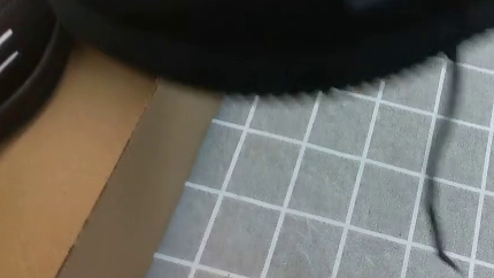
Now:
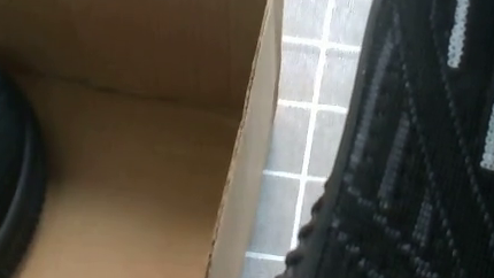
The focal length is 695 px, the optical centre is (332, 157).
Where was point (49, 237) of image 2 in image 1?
[75, 82]
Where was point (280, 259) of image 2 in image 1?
[244, 121]
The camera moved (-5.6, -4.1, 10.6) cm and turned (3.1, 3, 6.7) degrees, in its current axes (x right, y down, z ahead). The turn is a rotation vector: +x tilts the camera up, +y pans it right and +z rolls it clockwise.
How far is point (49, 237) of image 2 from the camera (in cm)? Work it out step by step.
Match in image 1: (75, 82)
Lens distortion: small
Without the rotation = (75, 82) rotated by (-3.1, -3, -6.7) degrees = (29, 152)
Disparity in y = 152 − 237 = -85 px
Pixels from centre = 152 − 157 = -5 px
Depth = (focal length × move down − pixels from centre × move ahead) ÷ disparity = (695 × (-4.1) − (-5) × 10.6) ÷ (-85) = (-2849.5 − (-53)) ÷ (-85) = -2796.5 ÷ (-85) = 32.9 cm
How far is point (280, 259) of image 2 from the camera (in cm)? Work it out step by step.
Match in image 1: (244, 121)
Lens distortion: small
Without the rotation = (244, 121) rotated by (-3.1, -3, -6.7) degrees = (205, 171)
Disparity in y = 171 − 259 = -88 px
Pixels from centre = 171 − 157 = 14 px
Depth = (focal length × move down − pixels from centre × move ahead) ÷ disparity = (695 × (-4.1) − 14 × 10.6) ÷ (-88) = (-2849.5 − 148.4) ÷ (-88) = -2997.9 ÷ (-88) = 34.1 cm
